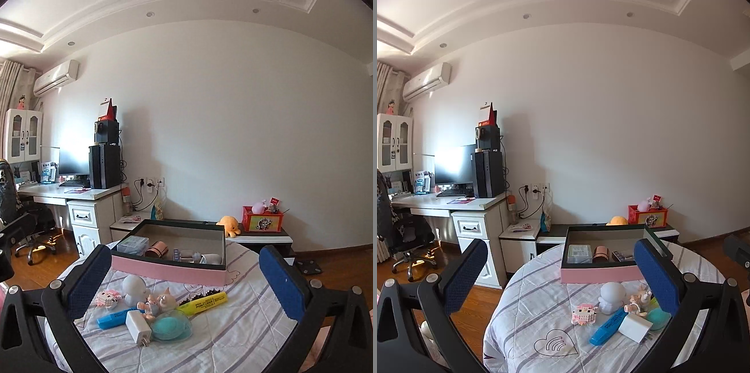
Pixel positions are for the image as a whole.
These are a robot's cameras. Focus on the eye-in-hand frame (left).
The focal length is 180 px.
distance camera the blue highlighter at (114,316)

22.9 cm

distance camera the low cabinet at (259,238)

122.1 cm

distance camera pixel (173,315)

23.6 cm

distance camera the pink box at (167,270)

36.0 cm

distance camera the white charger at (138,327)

19.4 cm

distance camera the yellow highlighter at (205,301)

27.9 cm

